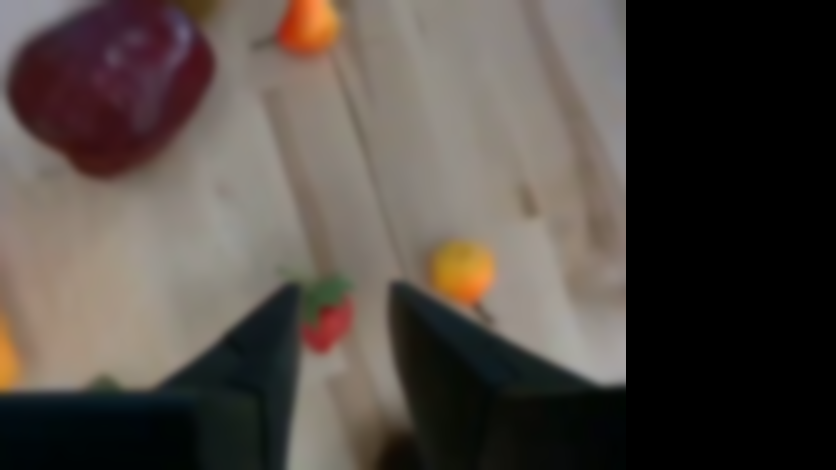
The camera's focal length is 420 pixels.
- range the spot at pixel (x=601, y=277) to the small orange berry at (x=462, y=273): 99 mm
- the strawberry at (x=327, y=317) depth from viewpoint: 196 mm
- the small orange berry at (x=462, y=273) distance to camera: 207 mm
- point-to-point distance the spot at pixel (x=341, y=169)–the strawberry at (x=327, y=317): 81 mm
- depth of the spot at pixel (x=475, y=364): 65 mm
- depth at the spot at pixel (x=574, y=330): 238 mm
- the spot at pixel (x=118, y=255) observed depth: 215 mm
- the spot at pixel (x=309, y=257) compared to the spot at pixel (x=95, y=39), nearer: the spot at pixel (x=95, y=39)
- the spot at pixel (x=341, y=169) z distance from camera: 230 mm
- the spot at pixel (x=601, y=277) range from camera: 242 mm
